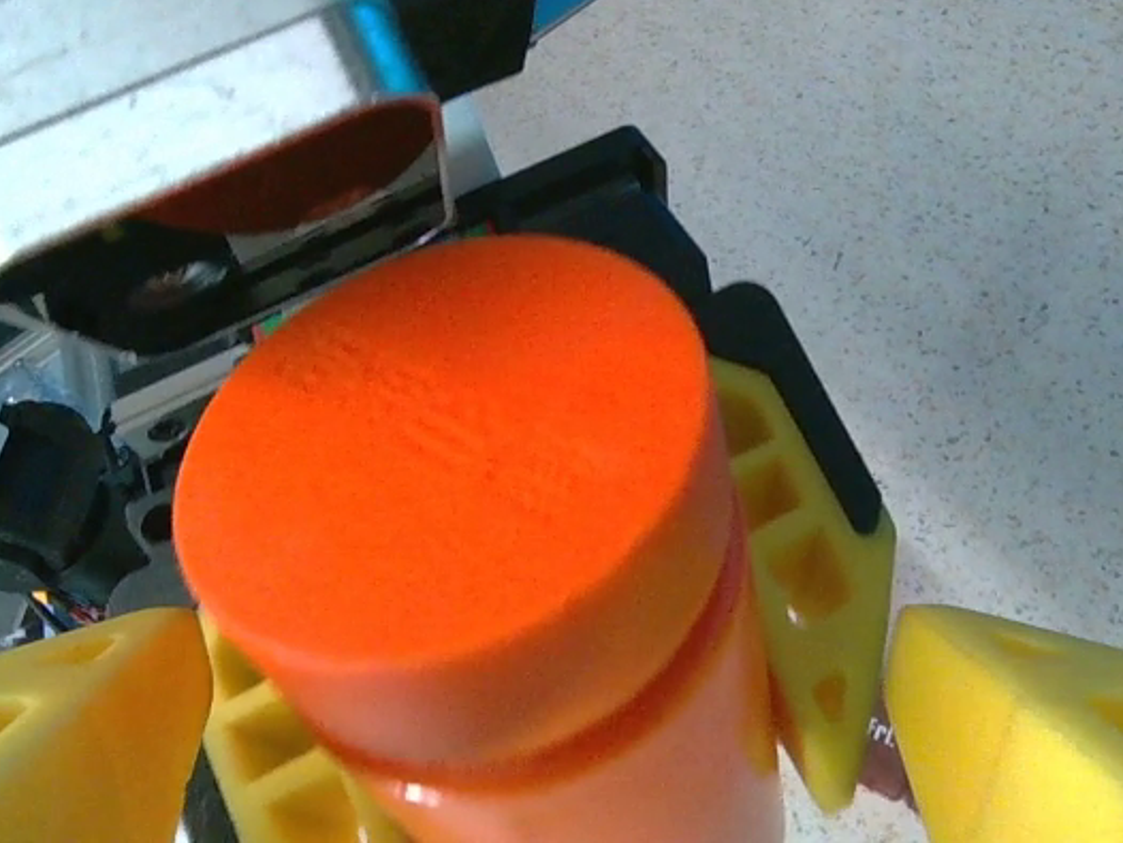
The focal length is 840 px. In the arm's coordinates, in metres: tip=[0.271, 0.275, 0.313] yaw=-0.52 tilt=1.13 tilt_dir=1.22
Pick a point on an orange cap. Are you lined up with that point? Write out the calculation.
Orange cap: pixel (455, 462)
Spot straight below the gripper: (545, 649)
Error right in the picture ≈ 0.006 m, after correcting for the viewing angle (in raw pixels, the point is left of the landing spot)
Error up in the picture ≈ 0.004 m
Picture right, in the arm's axes = (cos(yaw), sin(yaw)) = (cos(-0.52), sin(-0.52)) = (0.868, -0.497)
Picture up, in the arm's axes = (-sin(yaw), cos(yaw)) = (0.497, 0.868)
Move = error right · picture right + error up · picture up = 0.006 · (0.868, -0.497) + 0.004 · (0.497, 0.868) = (0.007, 0.000) m
Target = tip + move = (0.271, 0.275) + (0.007, 0.000) = (0.278, 0.275) m
Length of the move = √(0.007² + 0.000²) = 0.007 m
Lined up (within 0.02 m)? 0.007 < 0.02, so yes
